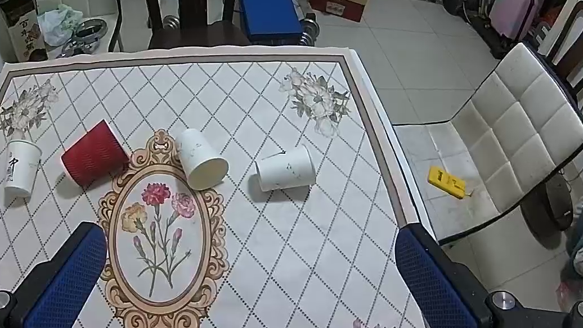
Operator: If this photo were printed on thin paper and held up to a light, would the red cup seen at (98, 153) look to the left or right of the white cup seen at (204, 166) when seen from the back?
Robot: right
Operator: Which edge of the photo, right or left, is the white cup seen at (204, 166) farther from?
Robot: right
